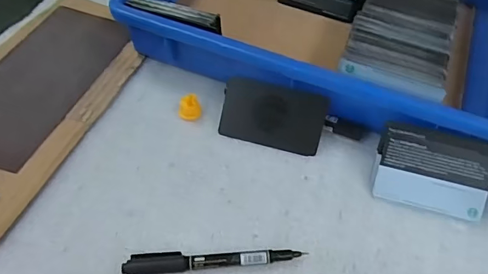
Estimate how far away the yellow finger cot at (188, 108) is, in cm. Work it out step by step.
Edges: (190, 93), (190, 121)
Real span: about 2.6 cm
Span in pixels = 121 - 93 = 28 px
Focal length: about 430 px
Distance = focal length * real span / span in pixels = 430 * 2.6 / 28 = 39.9 cm
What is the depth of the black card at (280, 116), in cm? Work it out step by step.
Edges: (223, 104), (323, 126)
Real span: about 9.1 cm
Span in pixels = sqrt((323 - 223)^2 + (126 - 104)^2) = 102 px
Distance = focal length * real span / span in pixels = 430 * 9.1 / 102 = 38.4 cm
